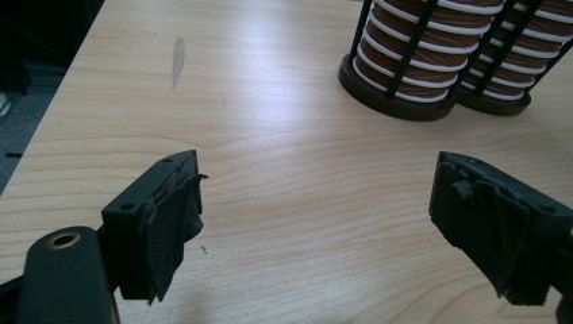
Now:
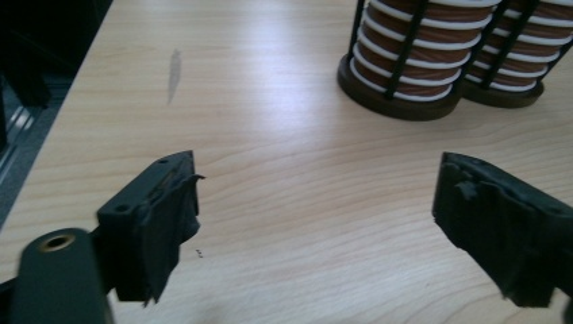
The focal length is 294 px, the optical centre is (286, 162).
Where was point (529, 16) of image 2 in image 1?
[523, 29]
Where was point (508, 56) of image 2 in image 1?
[502, 65]
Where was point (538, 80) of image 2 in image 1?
[526, 91]
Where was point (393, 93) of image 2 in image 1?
[395, 93]
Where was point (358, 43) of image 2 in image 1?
[362, 42]
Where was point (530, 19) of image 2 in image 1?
[524, 31]
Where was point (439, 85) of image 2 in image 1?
[438, 88]
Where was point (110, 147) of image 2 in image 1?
[112, 126]
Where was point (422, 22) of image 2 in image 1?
[428, 24]
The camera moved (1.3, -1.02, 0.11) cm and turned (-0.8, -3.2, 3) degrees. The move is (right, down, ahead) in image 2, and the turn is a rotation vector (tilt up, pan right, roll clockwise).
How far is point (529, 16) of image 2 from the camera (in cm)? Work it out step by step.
Same point in image 1: (523, 29)
Lens distortion: small
With the camera's turn undone = (523, 29) rotated by (0.8, 3.2, -3) degrees = (545, 4)
Parallax in x = 545 - 529 = 16 px
Pixels from centre = 545 - 286 = 259 px
Depth = (focal length * move right - pixels from centre * move ahead) / parallax = (294 * 1.3 - 259 * 0.11) / 16 = (382.2 - 28.49) / 16 = 353.71 / 16 = 22.1 cm
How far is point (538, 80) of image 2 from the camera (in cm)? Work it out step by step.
Same point in image 1: (526, 91)
Lens distortion: small
With the camera's turn undone = (526, 91) rotated by (0.8, 3.2, -3) degrees = (551, 69)
Parallax in x = 551 - 538 = 13 px
Pixels from centre = 551 - 286 = 265 px
Depth = (focal length * move right - pixels from centre * move ahead) / parallax = (294 * 1.3 - 265 * 0.11) / 13 = (382.2 - 29.15) / 13 = 353.05 / 13 = 27.2 cm
